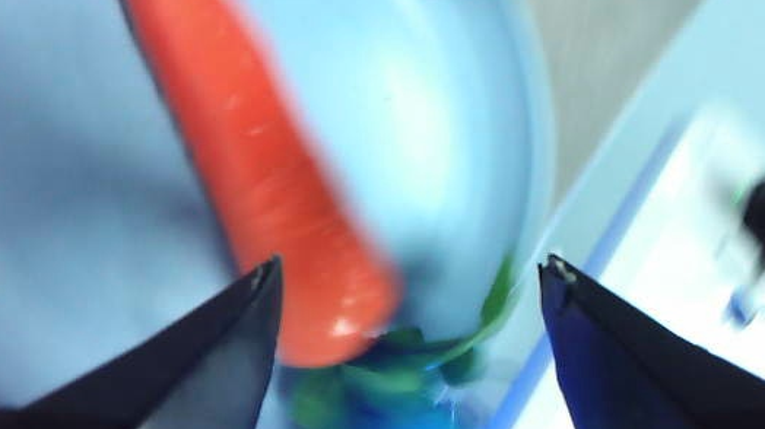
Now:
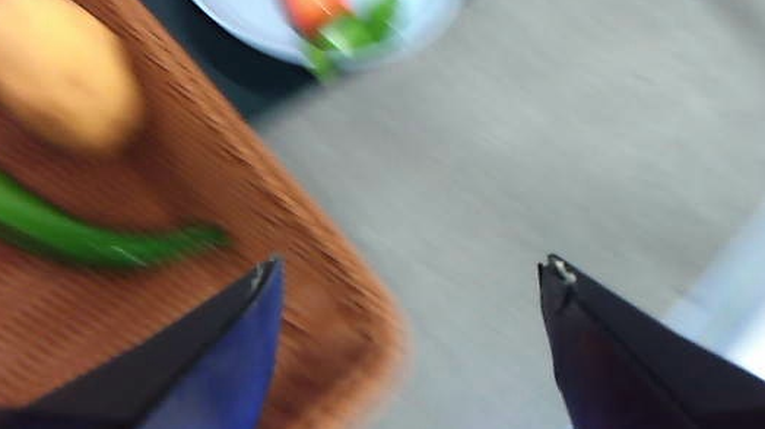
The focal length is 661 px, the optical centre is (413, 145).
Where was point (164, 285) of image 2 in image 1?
out of view
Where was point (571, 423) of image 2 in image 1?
on the gripper
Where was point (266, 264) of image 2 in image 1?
on the gripper
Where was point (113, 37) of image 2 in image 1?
out of view
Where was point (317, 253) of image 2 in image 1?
out of view
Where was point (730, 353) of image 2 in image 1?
hidden
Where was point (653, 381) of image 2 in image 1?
on the gripper
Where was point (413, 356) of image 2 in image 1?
out of view
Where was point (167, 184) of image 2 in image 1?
out of view
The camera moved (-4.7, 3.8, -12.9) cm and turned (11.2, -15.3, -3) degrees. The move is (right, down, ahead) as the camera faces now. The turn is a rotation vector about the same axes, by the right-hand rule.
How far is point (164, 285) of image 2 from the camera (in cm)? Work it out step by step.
In image 1: out of view, so can't triangulate
Depth ≈ 35.7 cm
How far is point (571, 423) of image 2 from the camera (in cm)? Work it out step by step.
In image 1: it moves with the camera, so can't triangulate
Depth ≈ 7.9 cm
